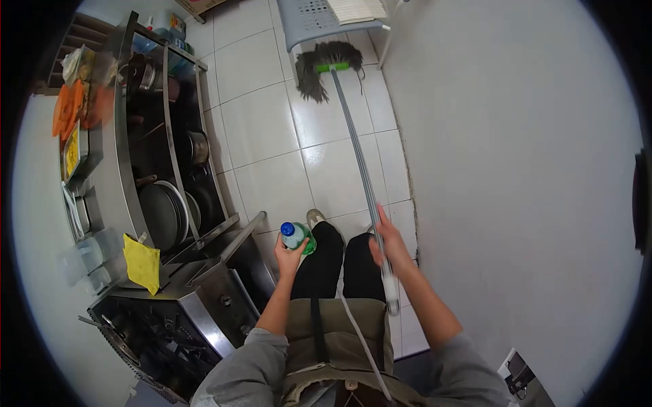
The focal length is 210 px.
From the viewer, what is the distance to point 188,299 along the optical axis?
0.367m

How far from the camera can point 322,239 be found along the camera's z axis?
988mm

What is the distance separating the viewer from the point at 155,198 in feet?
1.911

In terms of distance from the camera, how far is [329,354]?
0.370 metres

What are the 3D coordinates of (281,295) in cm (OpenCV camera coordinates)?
(-12.0, 22.9, 46.1)

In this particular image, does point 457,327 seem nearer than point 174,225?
Yes

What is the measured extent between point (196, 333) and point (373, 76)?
132.5 centimetres

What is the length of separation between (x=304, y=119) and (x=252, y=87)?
369mm

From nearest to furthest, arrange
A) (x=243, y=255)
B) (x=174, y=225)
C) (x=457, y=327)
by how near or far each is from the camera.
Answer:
(x=457, y=327), (x=174, y=225), (x=243, y=255)

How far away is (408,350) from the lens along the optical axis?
1.459 m

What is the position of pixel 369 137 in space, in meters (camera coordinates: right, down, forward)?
(0.205, -0.344, 1.062)

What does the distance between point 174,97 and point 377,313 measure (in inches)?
51.84

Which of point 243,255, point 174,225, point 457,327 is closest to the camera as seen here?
point 457,327

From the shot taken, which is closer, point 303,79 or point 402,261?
point 402,261

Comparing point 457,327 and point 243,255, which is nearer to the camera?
point 457,327

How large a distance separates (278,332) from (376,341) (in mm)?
253

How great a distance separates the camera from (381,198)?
1.129 metres

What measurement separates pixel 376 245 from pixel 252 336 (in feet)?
1.103

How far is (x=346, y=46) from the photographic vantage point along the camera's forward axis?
901 mm

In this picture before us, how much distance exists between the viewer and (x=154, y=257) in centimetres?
39.2

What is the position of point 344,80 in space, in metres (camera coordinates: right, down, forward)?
(0.074, -0.641, 0.968)

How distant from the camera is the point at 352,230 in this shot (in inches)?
44.77

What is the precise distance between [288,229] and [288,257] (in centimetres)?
9.6
